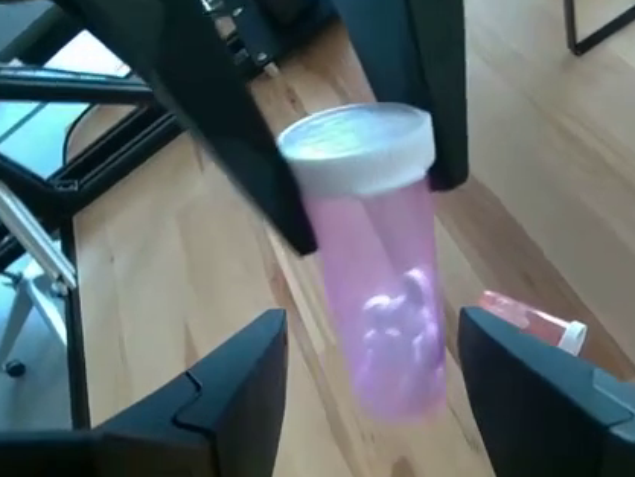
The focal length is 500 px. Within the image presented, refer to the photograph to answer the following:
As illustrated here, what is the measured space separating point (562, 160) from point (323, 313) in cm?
20.8

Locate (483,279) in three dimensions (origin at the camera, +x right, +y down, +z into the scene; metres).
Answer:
(0.114, 0.028, 0.335)

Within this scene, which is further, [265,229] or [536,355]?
[265,229]

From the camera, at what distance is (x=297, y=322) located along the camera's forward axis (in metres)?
0.39

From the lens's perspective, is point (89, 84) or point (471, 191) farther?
point (89, 84)

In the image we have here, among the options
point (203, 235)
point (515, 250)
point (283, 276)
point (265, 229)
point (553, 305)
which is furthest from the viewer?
point (203, 235)

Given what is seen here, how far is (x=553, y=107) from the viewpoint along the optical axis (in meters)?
0.36

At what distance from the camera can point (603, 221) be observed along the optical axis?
1.026 ft

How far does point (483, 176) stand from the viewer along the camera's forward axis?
36.9cm

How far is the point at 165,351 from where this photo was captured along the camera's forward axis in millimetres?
443

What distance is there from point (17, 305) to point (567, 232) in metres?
1.98

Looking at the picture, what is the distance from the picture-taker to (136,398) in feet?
1.43

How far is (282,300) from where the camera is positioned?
406mm

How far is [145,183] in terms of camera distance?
1.860ft

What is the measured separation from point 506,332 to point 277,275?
33.9 centimetres

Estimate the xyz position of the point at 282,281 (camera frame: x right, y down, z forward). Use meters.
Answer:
(-0.029, 0.036, 0.415)

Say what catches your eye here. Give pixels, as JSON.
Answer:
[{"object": "pink medicine bottle", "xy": [381, 279]}]

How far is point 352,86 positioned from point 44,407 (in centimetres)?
165.1
